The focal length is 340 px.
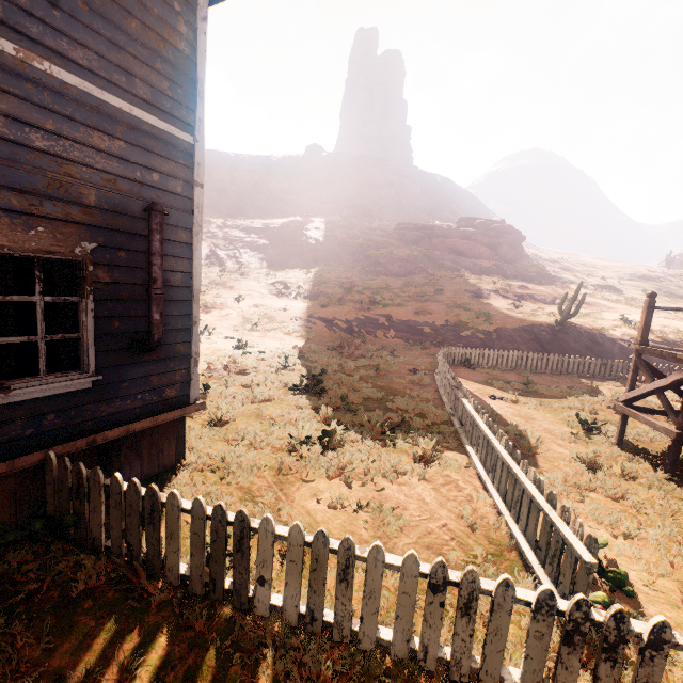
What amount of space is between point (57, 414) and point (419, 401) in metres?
8.24

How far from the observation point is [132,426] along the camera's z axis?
184 inches

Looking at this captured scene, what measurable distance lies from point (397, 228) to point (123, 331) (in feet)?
155

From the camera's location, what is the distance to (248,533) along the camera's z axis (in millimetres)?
3150

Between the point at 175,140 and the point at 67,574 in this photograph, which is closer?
the point at 67,574

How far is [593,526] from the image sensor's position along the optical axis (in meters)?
4.99

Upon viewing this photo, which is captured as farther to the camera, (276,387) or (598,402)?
(598,402)

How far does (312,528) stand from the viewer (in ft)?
15.0

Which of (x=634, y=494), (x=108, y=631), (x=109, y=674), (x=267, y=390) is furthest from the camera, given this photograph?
(x=267, y=390)

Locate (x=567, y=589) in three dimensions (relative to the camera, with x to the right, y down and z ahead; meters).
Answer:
(2.29, 2.52, 3.47)

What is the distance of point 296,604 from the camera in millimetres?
3109

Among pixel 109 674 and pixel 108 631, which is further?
pixel 108 631

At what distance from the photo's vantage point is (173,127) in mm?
4668

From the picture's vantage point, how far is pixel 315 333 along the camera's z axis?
67.7ft

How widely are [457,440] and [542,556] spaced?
12.2 feet

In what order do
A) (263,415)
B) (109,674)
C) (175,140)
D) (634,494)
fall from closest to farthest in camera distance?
(109,674) → (175,140) → (634,494) → (263,415)

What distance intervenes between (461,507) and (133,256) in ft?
19.2

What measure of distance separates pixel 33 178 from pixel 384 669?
224 inches

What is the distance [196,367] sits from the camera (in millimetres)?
5574

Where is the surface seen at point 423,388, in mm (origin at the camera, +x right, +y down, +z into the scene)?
(2798, 1627, 11703)

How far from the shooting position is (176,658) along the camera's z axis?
9.45 feet

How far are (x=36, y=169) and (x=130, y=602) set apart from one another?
441 centimetres

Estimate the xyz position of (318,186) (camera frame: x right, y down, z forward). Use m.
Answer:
(-4.28, -28.96, 63.69)
